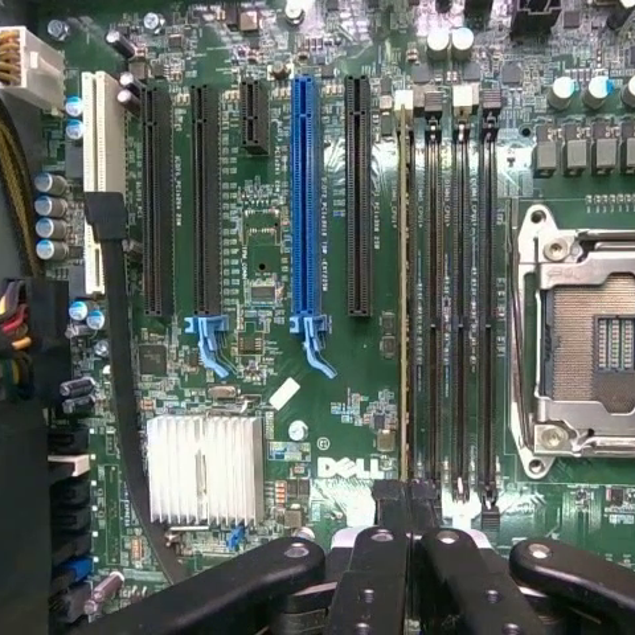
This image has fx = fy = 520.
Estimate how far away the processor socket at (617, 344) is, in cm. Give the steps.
True size ~ 8.3 cm
Opposite edges: (617, 230), (617, 457)
Apparent size = 457 - 230 = 227 px
Distance = focal length * true size / apparent size = 520 * 8.3 / 227 = 19.0 cm
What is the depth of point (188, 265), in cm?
21.1
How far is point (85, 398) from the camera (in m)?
0.214
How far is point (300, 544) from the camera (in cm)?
10.2
